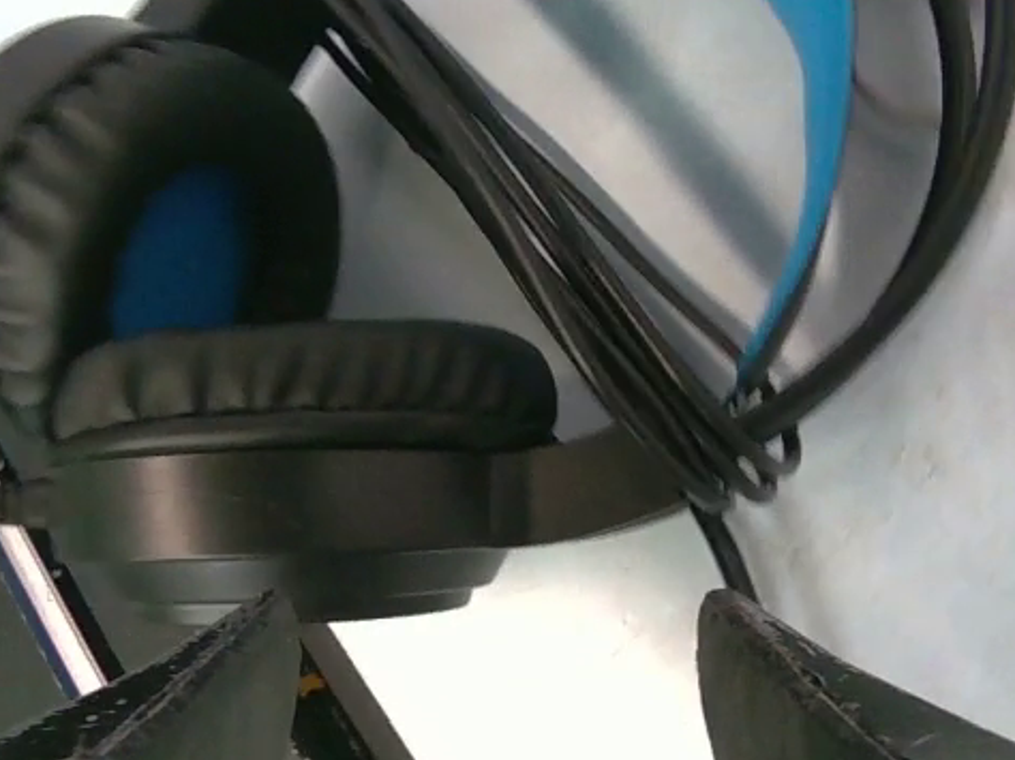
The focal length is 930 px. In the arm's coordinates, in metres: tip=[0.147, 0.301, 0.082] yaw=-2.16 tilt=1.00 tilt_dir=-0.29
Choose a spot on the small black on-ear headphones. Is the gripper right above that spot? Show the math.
Small black on-ear headphones: pixel (298, 454)
Spot straight below the gripper: (637, 587)
Offset right in the image ≈ -0.031 m
Offset up in the image ≈ 0.026 m
Image right, in the arm's axes = (cos(yaw), sin(yaw)) = (cos(-2.16), sin(-2.16)) = (-0.556, -0.831)
Image up, in the arm's axes = (-sin(yaw), cos(yaw)) = (0.831, -0.556)
Move = offset right · image right + offset up · image up = -0.031 · (-0.556, -0.831) + 0.026 · (0.831, -0.556) = (0.039, 0.011) m
New position = tip + move = (0.147, 0.301) + (0.039, 0.011) = (0.186, 0.312) m
Distance to move = √(0.039² + 0.011²) = 0.041 m
Lined up (within 0.02 m)? 0.041 ≥ 0.02, so no
